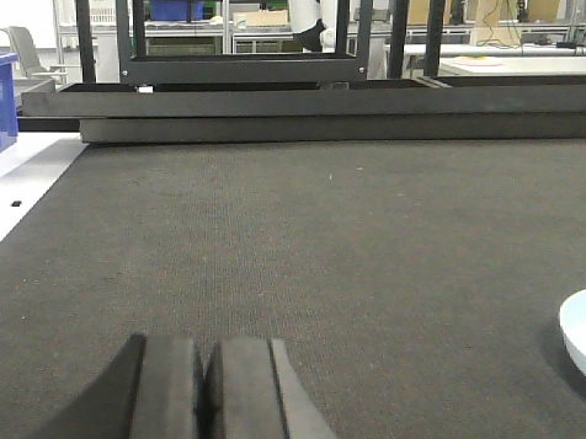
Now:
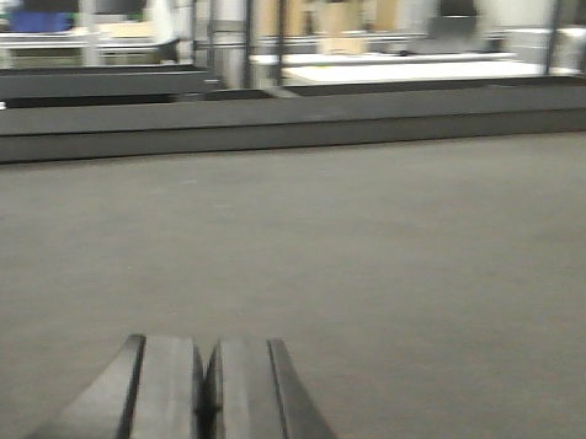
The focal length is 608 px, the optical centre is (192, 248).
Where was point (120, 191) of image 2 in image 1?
[257, 167]
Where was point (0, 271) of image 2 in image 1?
[160, 224]
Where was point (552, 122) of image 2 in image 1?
out of view
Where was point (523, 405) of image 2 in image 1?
out of view
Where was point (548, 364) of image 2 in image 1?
out of view
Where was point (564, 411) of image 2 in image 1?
out of view
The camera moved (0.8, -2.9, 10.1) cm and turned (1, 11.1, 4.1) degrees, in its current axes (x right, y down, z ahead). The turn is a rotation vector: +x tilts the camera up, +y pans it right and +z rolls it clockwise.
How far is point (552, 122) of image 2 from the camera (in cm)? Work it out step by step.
In image 1: out of view, so can't triangulate
Depth by eye: about 109.6 cm
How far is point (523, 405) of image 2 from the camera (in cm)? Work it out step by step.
In image 1: out of view, so can't triangulate
Depth by eye: about 35.6 cm
